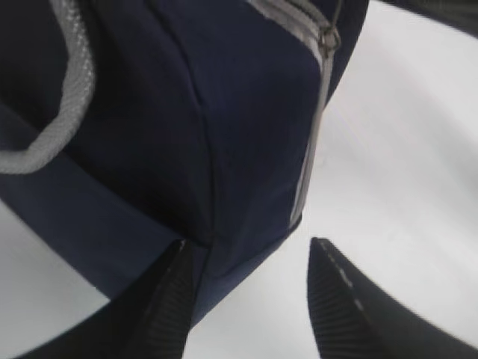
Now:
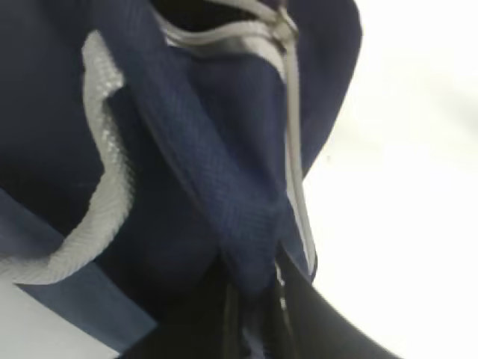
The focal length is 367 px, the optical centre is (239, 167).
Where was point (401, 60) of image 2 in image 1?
[410, 104]
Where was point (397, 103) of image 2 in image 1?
[398, 142]
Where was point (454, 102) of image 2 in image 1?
[449, 153]
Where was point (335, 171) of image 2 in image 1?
[328, 190]
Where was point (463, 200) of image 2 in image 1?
[438, 244]
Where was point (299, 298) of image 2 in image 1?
on the gripper
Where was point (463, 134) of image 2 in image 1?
[451, 184]
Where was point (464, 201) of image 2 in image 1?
[439, 245]
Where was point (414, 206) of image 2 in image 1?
[393, 239]
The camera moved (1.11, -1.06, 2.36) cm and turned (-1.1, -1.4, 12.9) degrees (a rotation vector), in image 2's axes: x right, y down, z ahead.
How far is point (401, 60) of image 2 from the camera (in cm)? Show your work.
In image 1: (410, 104)
Lens distortion: small
Corrected for the turn = (410, 104) rotated by (1.1, 1.4, -12.9) degrees = (402, 58)
Disparity in y = 58 − 60 = -2 px, too small to triangulate
Depth ≈ 45.1 cm
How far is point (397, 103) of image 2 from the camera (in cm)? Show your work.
In image 1: (398, 142)
Lens distortion: small
Corrected for the turn = (398, 142) rotated by (1.1, 1.4, -12.9) degrees = (399, 98)
Disparity in y = 98 − 103 = -5 px, too small to triangulate
Depth ≈ 42.7 cm
